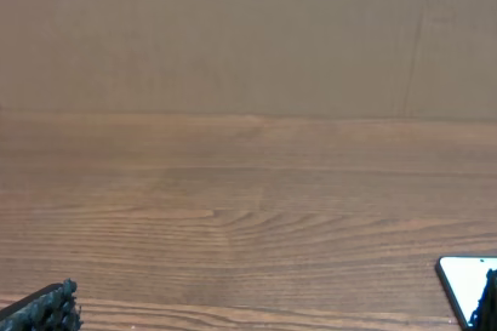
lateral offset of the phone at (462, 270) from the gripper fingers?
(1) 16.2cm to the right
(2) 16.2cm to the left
1

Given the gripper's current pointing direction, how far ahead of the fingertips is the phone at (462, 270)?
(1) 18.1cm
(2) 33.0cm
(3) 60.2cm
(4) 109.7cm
1

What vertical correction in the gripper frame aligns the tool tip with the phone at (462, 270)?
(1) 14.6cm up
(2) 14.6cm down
2

